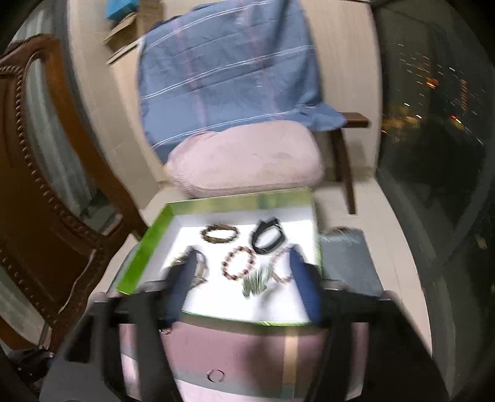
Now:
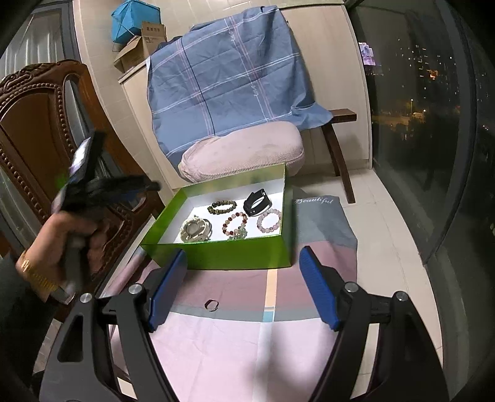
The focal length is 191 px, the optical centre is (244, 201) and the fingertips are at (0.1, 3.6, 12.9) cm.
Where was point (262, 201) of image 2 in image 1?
[275, 236]
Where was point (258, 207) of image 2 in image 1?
[269, 243]
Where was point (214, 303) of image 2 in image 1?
[219, 373]
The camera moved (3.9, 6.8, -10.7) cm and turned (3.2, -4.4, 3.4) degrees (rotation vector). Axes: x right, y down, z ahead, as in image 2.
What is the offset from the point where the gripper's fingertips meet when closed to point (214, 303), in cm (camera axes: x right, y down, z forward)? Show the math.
Same point in image 1: (219, 373)
Lens distortion: too large to triangulate
Estimated depth ≈ 26.0 cm
Right of the camera ≈ -4.5 cm
Down from the camera ≈ 15.6 cm
Offset = (right, down, depth) - fingertips = (-4.5, 15.6, 26.0) - (0.1, 3.6, 12.9) = (-4.6, 12.0, 13.1) cm
Between the fingers? no
